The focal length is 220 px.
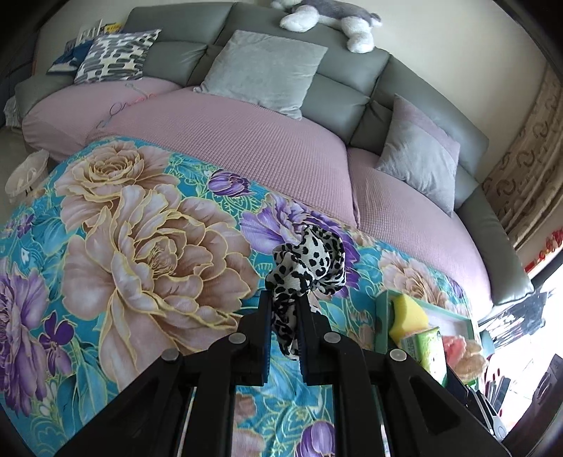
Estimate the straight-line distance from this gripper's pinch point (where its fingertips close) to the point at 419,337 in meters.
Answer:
0.12

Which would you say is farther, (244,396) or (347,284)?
(347,284)

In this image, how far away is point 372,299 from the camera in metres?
0.31

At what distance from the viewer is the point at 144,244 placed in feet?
0.77

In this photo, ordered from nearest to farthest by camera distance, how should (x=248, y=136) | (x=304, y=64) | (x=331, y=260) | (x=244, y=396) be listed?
1. (x=331, y=260)
2. (x=244, y=396)
3. (x=248, y=136)
4. (x=304, y=64)

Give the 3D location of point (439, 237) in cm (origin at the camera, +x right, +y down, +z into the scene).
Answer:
(48.6, -1.3, 53.3)

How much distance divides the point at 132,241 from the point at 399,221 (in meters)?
0.57

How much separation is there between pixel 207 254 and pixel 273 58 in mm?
751

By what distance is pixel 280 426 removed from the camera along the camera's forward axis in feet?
0.55

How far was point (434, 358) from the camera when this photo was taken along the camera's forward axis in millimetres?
131

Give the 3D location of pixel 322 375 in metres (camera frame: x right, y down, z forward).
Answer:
(0.015, 0.048, 0.066)

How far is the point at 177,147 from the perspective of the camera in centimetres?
38.1

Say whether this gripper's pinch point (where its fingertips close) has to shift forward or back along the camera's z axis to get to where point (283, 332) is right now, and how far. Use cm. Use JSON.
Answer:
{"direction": "back", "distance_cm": 1.8}

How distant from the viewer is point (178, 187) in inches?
12.01

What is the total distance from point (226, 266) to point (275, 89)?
653mm

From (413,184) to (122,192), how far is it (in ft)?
2.77

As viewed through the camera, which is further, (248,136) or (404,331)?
(248,136)

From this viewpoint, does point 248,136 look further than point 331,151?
No

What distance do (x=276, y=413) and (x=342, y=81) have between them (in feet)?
3.47

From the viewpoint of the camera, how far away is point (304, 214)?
373 mm

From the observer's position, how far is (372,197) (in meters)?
0.55

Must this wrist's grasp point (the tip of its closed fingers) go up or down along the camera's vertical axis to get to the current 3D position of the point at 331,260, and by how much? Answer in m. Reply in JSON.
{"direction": "up", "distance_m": 0.023}

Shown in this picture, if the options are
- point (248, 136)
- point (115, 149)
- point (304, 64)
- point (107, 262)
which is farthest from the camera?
point (304, 64)

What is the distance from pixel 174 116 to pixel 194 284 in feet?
1.55

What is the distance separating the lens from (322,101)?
0.72 metres

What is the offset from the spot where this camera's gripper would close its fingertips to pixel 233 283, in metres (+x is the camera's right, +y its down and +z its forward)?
(-0.056, 0.015, 0.122)

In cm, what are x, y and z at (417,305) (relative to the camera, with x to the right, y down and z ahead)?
(22.3, 10.3, 29.0)
